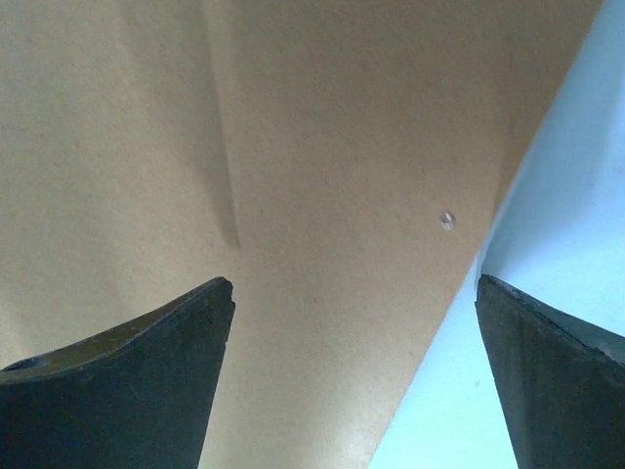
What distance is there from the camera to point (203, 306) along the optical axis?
124mm

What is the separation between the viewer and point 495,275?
138mm

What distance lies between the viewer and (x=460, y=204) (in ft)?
0.422

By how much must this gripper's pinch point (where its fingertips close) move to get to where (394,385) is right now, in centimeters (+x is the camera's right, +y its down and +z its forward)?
(1.9, 4.4, 2.0)

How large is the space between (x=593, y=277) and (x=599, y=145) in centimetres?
4.5

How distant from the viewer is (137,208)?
166 mm

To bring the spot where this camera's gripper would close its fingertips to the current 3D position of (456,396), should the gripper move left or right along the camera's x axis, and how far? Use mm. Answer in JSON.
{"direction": "right", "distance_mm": 44}

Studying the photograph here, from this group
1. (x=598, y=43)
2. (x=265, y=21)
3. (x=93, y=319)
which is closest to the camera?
(x=598, y=43)

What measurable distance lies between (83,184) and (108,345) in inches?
3.89

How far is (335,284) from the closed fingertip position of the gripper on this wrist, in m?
0.009

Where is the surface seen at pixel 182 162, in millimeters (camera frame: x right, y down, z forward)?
(-45, -25, 151)

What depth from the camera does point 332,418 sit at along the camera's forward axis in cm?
18.8

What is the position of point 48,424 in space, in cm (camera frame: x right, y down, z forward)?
(-3.8, 2.8, 6.5)

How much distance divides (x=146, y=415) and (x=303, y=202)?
3.09 inches

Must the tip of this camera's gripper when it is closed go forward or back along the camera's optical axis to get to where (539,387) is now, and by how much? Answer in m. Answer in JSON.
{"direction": "back", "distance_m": 0.055}

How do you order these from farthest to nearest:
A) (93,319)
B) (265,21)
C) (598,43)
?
(93,319), (265,21), (598,43)

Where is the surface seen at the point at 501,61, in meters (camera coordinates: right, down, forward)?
(0.051, -0.047, 0.109)

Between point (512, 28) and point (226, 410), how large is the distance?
195 mm

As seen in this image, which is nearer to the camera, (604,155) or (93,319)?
(604,155)

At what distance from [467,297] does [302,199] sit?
0.068 meters

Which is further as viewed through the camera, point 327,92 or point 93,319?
point 93,319

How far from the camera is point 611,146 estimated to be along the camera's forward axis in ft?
0.358

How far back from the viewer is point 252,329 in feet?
0.580

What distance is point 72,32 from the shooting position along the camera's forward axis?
5.57 inches

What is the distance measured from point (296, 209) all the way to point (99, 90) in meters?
0.077

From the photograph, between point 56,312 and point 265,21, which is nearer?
point 265,21

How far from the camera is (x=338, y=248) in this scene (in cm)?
14.8
